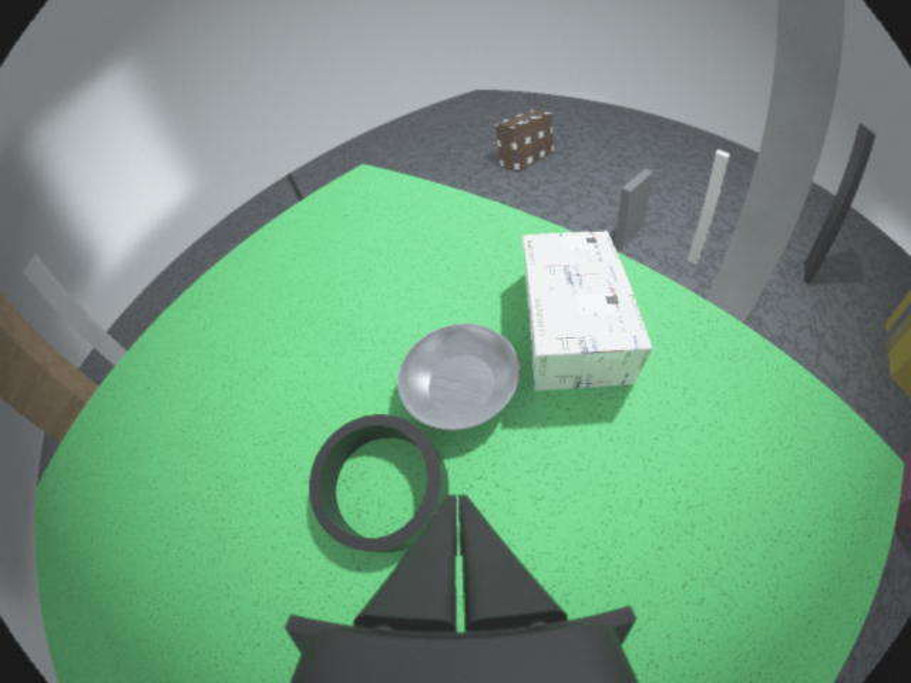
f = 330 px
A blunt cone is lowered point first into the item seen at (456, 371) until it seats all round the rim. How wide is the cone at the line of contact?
8.5 centimeters
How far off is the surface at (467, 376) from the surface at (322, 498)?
13.7 centimeters
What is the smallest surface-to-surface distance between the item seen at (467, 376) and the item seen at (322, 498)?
0.5 centimeters
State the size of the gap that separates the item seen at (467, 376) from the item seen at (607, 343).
1.0 centimeters
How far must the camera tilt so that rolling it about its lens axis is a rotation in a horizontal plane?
38 degrees
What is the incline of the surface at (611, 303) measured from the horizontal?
0 degrees
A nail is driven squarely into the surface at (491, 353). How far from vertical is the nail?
37 degrees
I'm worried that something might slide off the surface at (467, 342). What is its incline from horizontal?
38 degrees
